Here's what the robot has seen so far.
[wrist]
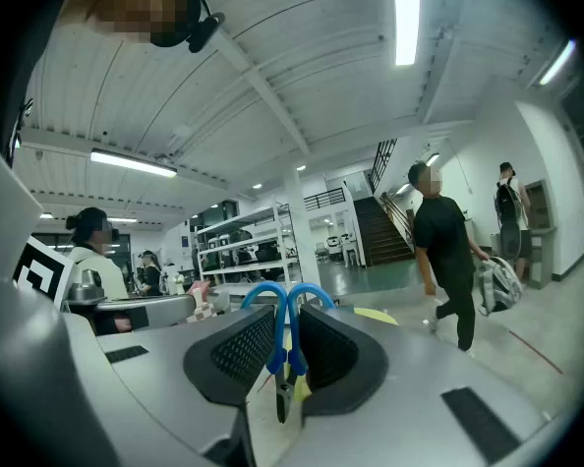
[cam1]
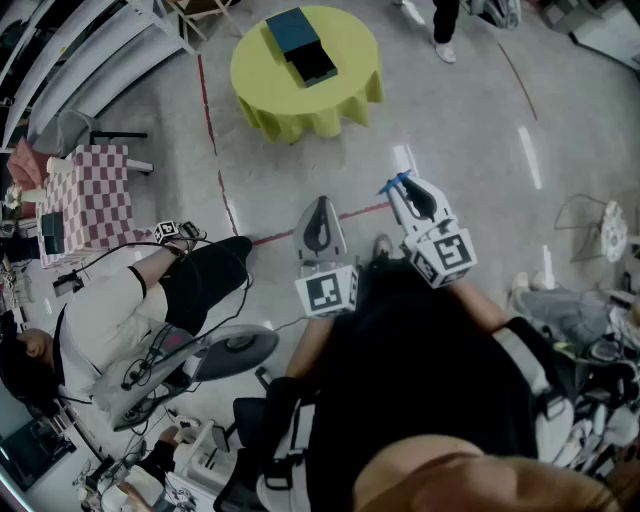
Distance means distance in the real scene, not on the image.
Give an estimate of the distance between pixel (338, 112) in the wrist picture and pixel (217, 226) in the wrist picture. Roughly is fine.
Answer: ~2.7 m.
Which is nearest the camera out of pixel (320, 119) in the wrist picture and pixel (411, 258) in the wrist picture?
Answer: Pixel (320, 119) in the wrist picture.
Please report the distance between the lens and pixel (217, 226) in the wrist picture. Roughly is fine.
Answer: ~2.5 m.
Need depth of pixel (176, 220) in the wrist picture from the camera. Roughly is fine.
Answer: ~3.9 m.
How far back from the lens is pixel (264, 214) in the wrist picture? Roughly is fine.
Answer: ~2.5 m.
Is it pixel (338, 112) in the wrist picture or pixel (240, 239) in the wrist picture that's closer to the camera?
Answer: Pixel (338, 112) in the wrist picture.
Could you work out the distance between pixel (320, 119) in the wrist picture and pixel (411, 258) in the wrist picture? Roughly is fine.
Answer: ~3.8 m.
